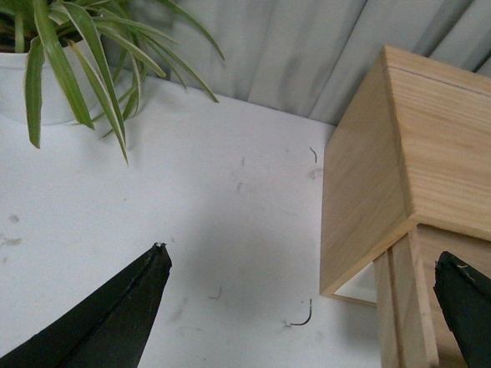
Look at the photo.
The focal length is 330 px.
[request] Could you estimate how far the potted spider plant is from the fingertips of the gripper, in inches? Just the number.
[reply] 15.6
